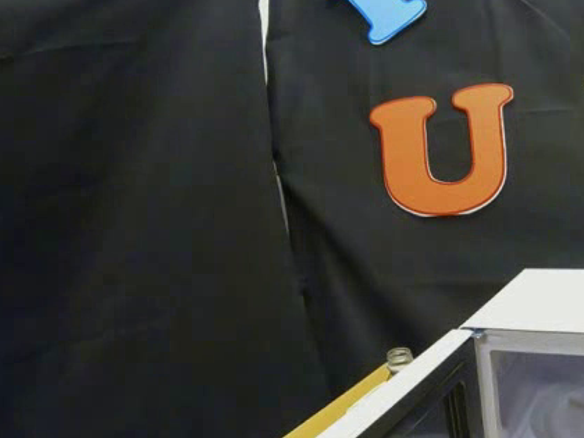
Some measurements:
Query: Range to pixel [360, 163]? Answer in cm.
Result: 93.0 centimetres
Query: What's the distance to pixel [513, 223] from the camera position? Answer in cm.
Result: 73.1 centimetres
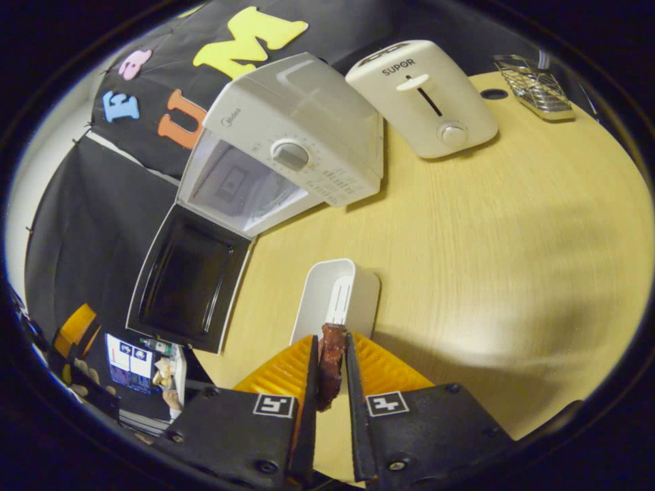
Query: Range to the reddish-brown food at pixel [331, 361]? Answer in cm.
Result: 10.9 centimetres
Query: What's the distance to the white dish at pixel [334, 293] from the camera position? Answer in cm.
Result: 23.7 centimetres
